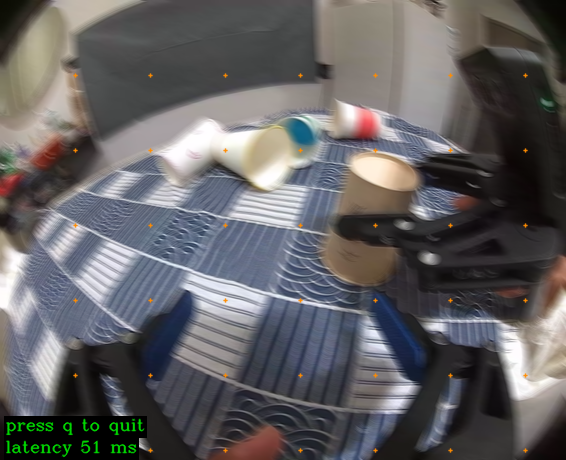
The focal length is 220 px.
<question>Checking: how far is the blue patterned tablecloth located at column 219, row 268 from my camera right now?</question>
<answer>18.1 centimeters.</answer>
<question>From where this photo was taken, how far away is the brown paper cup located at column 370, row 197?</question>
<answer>12.1 centimeters.</answer>
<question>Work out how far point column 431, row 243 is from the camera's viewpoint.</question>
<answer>8.9 centimeters.</answer>
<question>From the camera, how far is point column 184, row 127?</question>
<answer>86.6 centimeters.</answer>
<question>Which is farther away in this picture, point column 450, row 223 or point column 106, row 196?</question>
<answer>Point column 106, row 196.</answer>
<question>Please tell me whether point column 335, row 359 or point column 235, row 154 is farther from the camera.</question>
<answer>Point column 235, row 154.</answer>
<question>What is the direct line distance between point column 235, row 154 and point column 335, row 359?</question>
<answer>23.0 centimeters.</answer>
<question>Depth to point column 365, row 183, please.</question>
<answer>11.9 centimeters.</answer>
